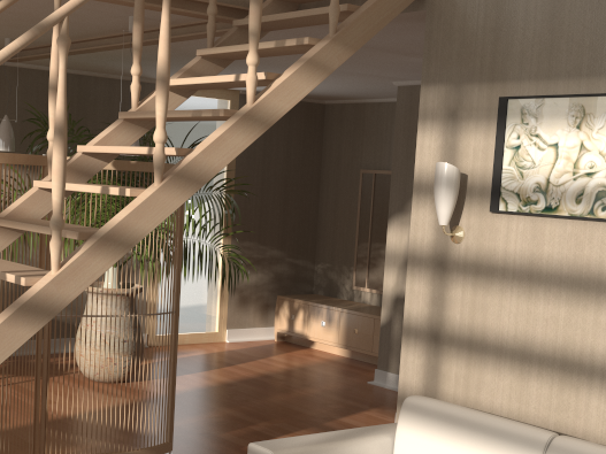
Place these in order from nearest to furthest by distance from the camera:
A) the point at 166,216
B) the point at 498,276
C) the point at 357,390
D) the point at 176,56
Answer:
the point at 166,216 < the point at 498,276 < the point at 176,56 < the point at 357,390

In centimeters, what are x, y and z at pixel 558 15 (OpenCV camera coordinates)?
(102, -85, 420)

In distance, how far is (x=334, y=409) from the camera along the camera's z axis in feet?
23.5

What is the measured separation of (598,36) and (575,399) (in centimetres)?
143

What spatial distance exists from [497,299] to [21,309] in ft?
6.58

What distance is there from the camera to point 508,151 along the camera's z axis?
14.3 feet

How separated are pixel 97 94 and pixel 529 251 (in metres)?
5.36

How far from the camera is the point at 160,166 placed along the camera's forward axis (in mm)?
3924

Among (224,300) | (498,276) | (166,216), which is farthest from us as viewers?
(224,300)

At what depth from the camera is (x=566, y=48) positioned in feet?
13.7

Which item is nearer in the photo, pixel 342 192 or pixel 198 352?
pixel 198 352

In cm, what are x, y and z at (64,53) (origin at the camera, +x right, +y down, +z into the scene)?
(-85, -62, 364)

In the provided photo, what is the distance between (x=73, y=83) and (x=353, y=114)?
9.30 ft

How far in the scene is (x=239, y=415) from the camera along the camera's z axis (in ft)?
22.3

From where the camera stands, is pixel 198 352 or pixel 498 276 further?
pixel 198 352

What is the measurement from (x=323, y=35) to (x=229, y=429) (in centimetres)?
250

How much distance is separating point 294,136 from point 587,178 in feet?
20.5

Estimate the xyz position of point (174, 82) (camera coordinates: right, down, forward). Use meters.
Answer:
(-0.61, -0.68, 4.84)

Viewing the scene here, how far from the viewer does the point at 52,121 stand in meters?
4.63

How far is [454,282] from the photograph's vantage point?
4.58m

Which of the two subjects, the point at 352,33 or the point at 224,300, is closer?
the point at 352,33

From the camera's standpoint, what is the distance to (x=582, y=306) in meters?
4.07

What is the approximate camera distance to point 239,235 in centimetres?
982
